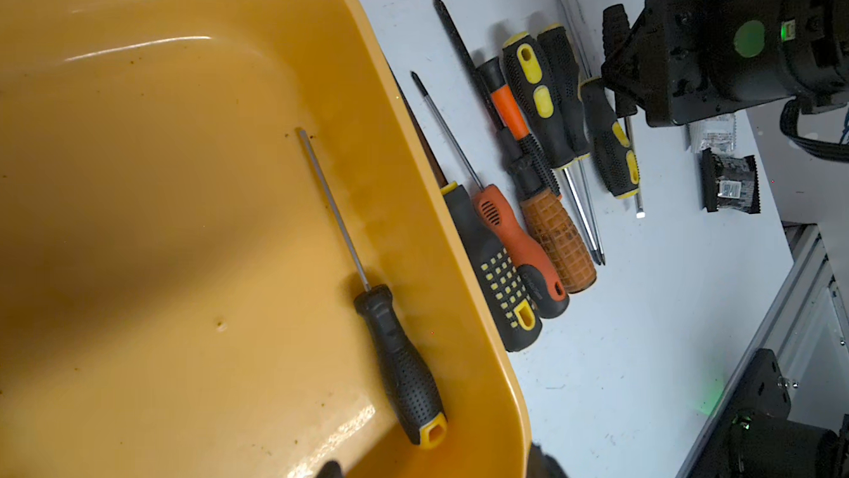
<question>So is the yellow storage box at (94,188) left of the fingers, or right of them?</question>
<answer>Left</answer>
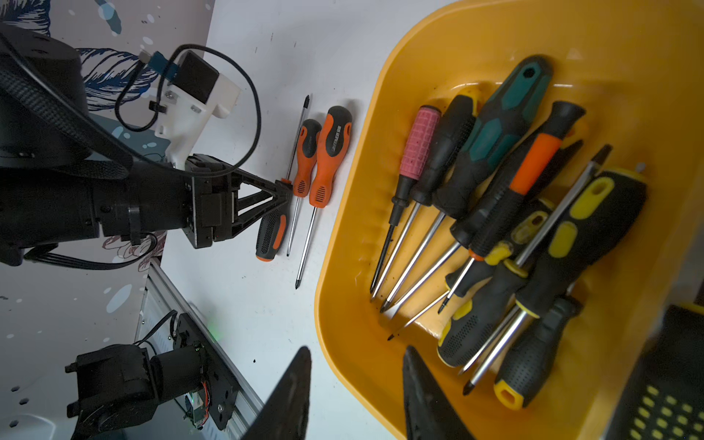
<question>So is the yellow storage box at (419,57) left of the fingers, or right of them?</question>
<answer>Right</answer>
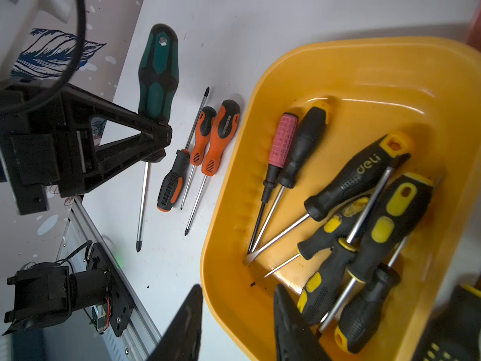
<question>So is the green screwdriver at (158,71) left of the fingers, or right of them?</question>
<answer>Left</answer>
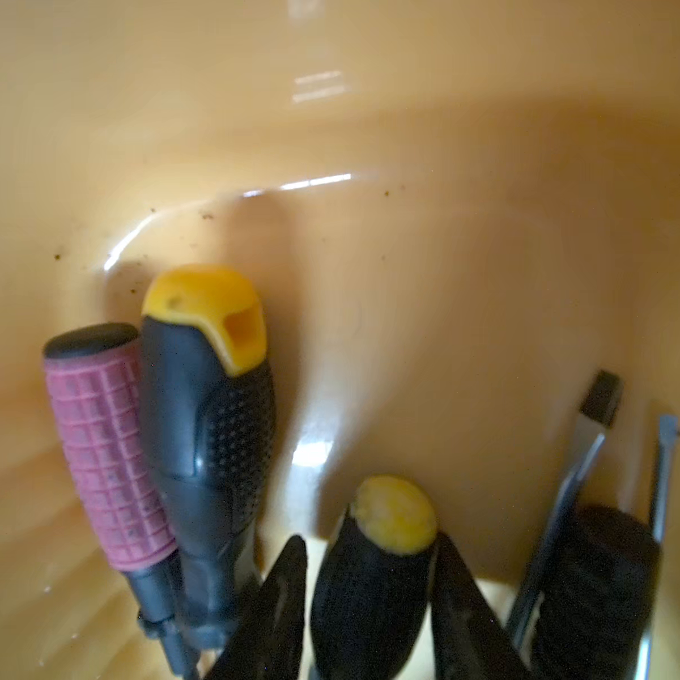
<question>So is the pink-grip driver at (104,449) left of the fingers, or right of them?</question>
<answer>Left</answer>
